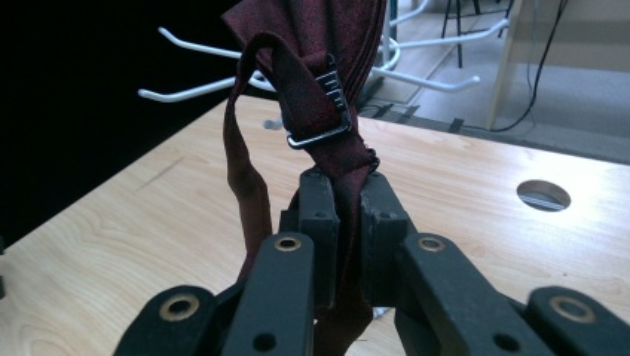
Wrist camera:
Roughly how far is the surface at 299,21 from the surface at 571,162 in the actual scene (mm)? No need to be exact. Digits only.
419

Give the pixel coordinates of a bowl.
Not in the image

